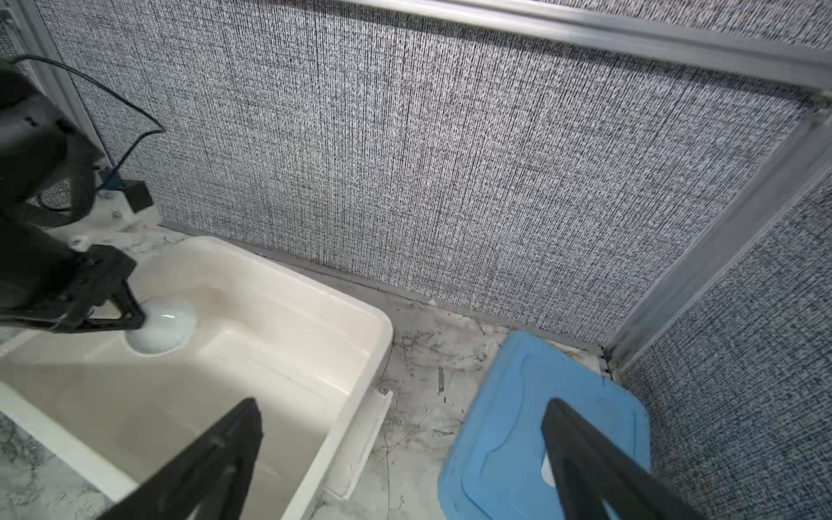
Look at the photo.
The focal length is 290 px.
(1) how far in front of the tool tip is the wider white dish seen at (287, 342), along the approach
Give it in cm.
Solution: 29.6 centimeters.
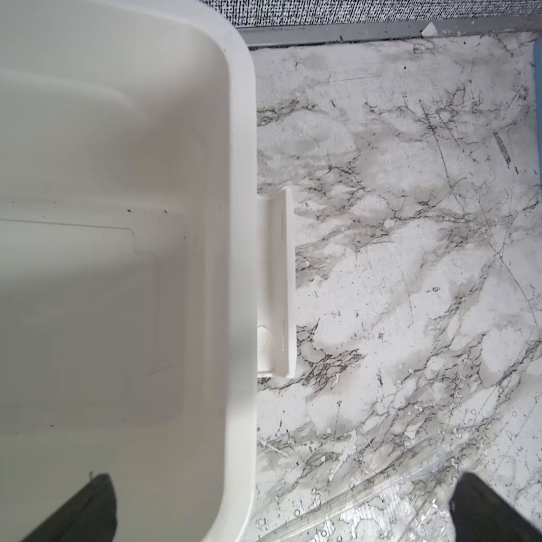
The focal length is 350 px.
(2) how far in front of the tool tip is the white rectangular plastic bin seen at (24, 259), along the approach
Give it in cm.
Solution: 20.4 centimeters.
